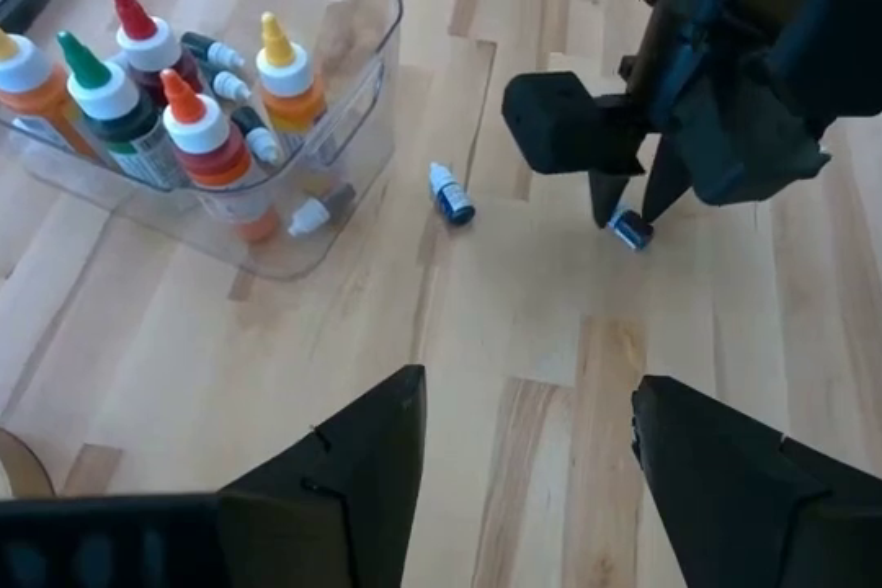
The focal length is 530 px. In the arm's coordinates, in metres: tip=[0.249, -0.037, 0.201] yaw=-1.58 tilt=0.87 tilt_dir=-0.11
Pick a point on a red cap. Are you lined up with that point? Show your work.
Red cap: pixel (187, 106)
Where the gripper would land, going straight down: (466, 519)
Error right in the image ≈ -0.153 m
Error up in the image ≈ 0.177 m
Image right, in the arm's axes = (cos(yaw), sin(yaw)) = (cos(-1.58), sin(-1.58)) = (-0.009, -1.000)
Image up, in the arm's axes = (-sin(yaw), cos(yaw)) = (1.000, -0.009)
Move = error right × image right + error up × image up = -0.153 × (-0.009, -1.000) + 0.177 × (1.000, -0.009) = (0.178, 0.151) m
Goal = tip + move = (0.249, -0.037) + (0.178, 0.151) = (0.427, 0.114) m
Distance to move = √(0.178² + 0.151²) = 0.233 m
Lined up (within 0.02 m)? 0.233 ≥ 0.02, so no
